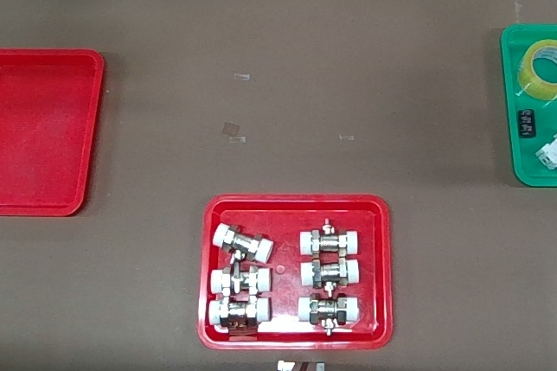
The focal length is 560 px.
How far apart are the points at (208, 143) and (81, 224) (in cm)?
27.4
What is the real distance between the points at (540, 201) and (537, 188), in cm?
2.5
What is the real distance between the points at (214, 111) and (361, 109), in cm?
29.3
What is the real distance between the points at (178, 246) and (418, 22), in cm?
65.7
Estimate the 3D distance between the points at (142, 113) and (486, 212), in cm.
69.3
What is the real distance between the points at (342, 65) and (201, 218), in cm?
41.2
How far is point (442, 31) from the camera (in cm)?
118.2
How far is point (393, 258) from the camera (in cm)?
102.2
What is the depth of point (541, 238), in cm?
104.2
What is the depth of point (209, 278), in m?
0.980
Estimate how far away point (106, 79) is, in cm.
114.1
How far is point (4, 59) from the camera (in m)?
1.146
